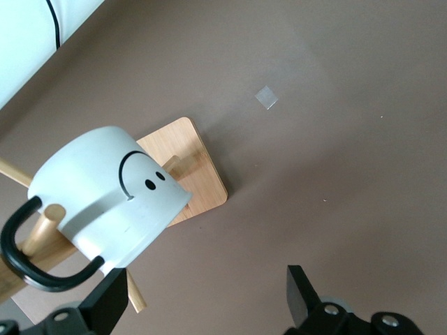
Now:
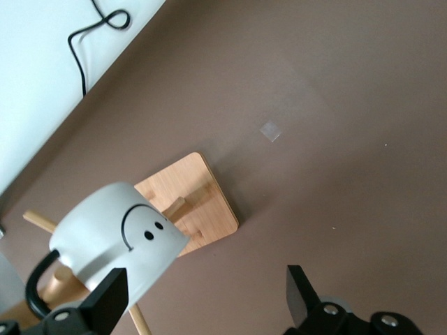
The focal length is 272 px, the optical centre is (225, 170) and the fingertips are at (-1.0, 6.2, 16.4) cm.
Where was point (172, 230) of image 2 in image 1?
[174, 183]
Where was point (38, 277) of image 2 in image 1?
[15, 227]
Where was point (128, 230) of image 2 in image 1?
[127, 177]
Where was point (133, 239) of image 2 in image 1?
[133, 186]
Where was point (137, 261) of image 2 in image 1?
[138, 211]
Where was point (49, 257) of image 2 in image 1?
[29, 205]
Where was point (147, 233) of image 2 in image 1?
[148, 182]
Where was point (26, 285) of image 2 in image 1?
[2, 237]
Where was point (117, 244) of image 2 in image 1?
[114, 192]
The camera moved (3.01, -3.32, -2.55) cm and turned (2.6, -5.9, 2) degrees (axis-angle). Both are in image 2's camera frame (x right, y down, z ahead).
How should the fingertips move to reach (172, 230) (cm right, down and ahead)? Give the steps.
In image 1: (174, 183)
Lens distortion: small
Corrected for the turn = (174, 183) rotated by (-2.6, 5.9, -2) degrees = (203, 196)
Shift in y = 196 - 230 = -34 px
Pixels from centre = 196 - 170 = 26 px
Depth = (focal length * move down - pixels from centre * move ahead) / shift = (272 * (-3.32) - 26 * (-2.55)) / (-34) = (-903.04 - (-66.3)) / (-34) = -836.74 / (-34) = 24.6 cm
Right of the camera = (x - centre x) * depth / focal length = (172 - 225) * 24.6 / 272 = -4.8 cm
Down from the camera = (y - centre y) * depth / focal length = (230 - 170) * 24.6 / 272 = 5.4 cm
From the fingertips = (right, down, depth) - fingertips = (-4.8, 5.4, 24.6) - (-1.0, 6.2, 16.4) = (-3.8, -0.8, 8.2) cm
Between the fingers? no
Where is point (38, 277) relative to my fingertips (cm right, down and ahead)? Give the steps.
In image 1: (15, 227)
Lens distortion: small
Corrected for the turn = (15, 227) rotated by (-2.6, 5.9, -2) degrees = (57, 242)
Shift in y = 242 - 277 = -35 px
Pixels from centre = 242 - 170 = 72 px
Depth = (focal length * move down - pixels from centre * move ahead) / shift = (272 * (-3.32) - 72 * (-2.55)) / (-35) = (-903.04 - (-183.6)) / (-35) = -719.44 / (-35) = 20.6 cm
Right of the camera ≈ -14.4 cm
Down from the camera ≈ 8.2 cm
From the fingertips = (right, down, depth) - fingertips = (-14.4, 8.2, 20.6) - (-1.0, 6.2, 16.4) = (-13.4, 2.0, 4.2) cm
Between the fingers? no
